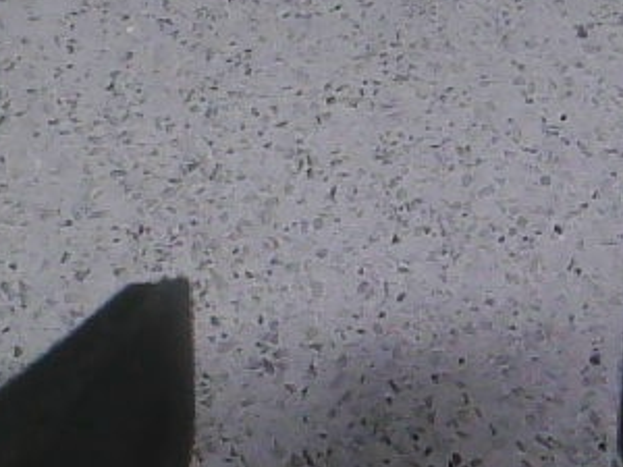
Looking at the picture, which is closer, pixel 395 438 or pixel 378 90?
pixel 395 438

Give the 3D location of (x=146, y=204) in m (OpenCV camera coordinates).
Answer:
(-0.040, -0.007, 0.254)

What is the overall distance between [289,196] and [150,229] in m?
0.034

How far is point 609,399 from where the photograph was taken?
0.766 ft

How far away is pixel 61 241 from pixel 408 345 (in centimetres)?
8.6

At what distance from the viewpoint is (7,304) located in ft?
0.807

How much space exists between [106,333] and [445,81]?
0.578 ft

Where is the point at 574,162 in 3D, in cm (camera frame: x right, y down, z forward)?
(6.7, -1.8, 25.6)

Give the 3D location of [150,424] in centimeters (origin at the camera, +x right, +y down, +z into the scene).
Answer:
(-1.6, 1.9, 11.0)

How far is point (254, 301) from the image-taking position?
24.4cm

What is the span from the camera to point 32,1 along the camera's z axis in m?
0.277

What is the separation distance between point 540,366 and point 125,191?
0.108 m

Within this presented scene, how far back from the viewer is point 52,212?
254 millimetres

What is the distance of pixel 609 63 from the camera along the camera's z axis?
266mm

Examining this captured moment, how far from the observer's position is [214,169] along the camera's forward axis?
10.13 inches

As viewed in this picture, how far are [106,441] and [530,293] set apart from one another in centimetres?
16.1

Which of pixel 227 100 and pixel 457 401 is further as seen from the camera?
pixel 227 100

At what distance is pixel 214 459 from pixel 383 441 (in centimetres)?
3.7

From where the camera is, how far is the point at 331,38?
0.271m

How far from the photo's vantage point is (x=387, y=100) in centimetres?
26.3
